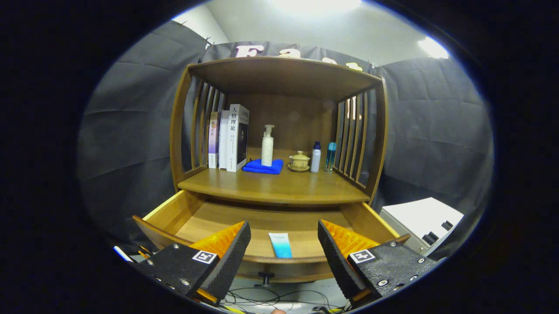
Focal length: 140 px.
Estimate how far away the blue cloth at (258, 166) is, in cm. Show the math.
True span ≈ 14.1 cm
Edges: (244, 166), (282, 166)
Apparent span = 282 - 244 = 38 px
Depth = focal length · true span / apparent span = 140 · 14.1 / 38 = 51.9 cm
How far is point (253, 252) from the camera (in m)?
0.245
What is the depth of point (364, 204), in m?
0.317
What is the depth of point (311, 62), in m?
0.255
